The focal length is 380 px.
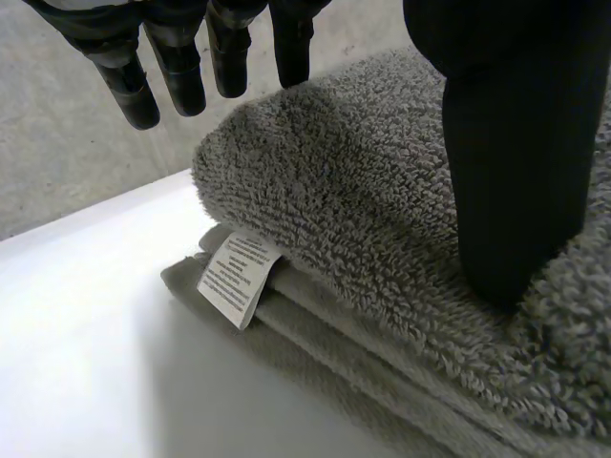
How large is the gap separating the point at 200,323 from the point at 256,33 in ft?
1.720

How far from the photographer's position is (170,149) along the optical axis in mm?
606

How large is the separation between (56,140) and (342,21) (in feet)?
1.765

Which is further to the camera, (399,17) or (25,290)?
(399,17)

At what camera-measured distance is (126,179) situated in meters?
0.582

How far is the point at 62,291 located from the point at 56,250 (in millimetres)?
102

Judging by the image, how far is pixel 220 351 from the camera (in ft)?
0.953

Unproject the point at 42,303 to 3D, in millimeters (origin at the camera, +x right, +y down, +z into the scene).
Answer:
(-261, 71, 368)

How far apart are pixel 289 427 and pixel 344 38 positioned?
27.83 inches

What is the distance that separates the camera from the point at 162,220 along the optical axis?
0.484 meters

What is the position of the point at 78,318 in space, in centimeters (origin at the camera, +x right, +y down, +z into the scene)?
(-21.0, 8.0, 34.3)

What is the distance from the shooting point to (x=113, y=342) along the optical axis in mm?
313

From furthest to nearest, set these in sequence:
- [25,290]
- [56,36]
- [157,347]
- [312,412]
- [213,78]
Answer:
[213,78] > [56,36] > [25,290] > [157,347] > [312,412]

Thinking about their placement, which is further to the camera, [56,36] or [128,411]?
[56,36]

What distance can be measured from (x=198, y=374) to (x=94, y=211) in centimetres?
37.5

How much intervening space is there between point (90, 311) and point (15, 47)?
1.253 ft

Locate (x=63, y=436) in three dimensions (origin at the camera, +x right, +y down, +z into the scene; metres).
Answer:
(-0.160, 0.135, 0.245)

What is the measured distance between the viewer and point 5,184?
1.659ft

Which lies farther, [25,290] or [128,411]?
[25,290]

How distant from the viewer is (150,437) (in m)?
0.239

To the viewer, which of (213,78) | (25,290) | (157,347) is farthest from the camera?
(213,78)

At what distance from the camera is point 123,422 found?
9.84 inches

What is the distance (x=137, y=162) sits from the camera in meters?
0.585
